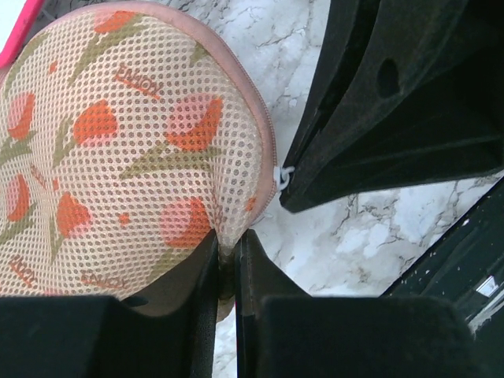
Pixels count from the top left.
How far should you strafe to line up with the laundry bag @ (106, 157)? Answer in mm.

left 53

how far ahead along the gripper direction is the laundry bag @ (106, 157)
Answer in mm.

25

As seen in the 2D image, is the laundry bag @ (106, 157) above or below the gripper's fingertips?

above

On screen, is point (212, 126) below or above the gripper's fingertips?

above

